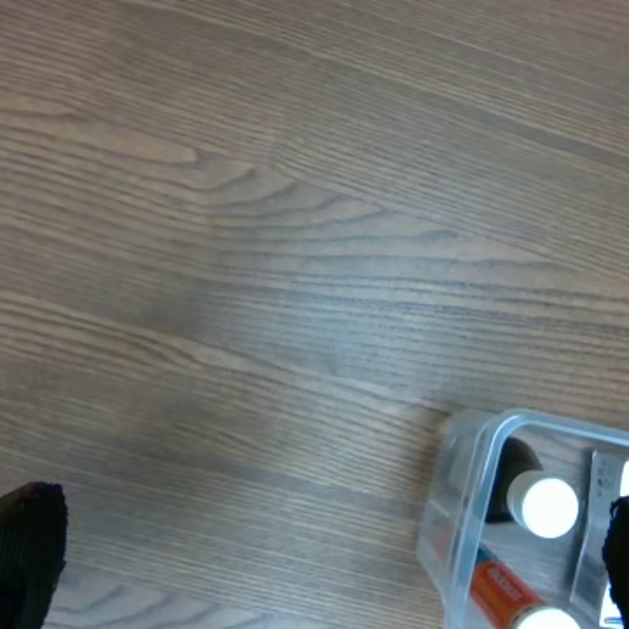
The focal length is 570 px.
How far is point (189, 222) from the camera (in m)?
0.373
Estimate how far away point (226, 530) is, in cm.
36.8
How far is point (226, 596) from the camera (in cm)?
36.7
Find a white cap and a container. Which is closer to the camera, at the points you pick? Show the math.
White cap: at (544, 504), depth ~ 28.0 cm
Container: at (566, 579), depth ~ 40.5 cm
Depths: 28.0 < 40.5
Closer to the camera: white cap
